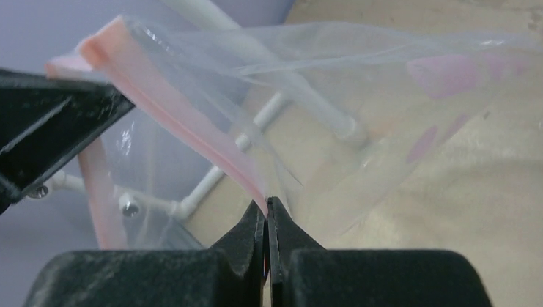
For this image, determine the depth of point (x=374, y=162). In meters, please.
It's 0.448 m away.
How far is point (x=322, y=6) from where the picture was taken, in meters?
0.669 m from the camera.
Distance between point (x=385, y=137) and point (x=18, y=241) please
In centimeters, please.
Estimated: 63.4 cm.
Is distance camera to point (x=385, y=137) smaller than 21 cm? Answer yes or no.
No.
